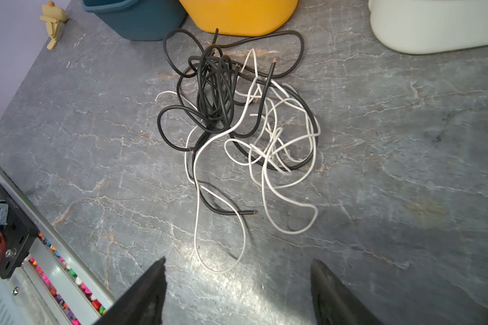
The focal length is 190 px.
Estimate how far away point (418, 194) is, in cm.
13.8
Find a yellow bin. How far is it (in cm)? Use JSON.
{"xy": [241, 14], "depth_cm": 19.8}
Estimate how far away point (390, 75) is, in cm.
16.6
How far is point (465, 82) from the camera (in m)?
0.146
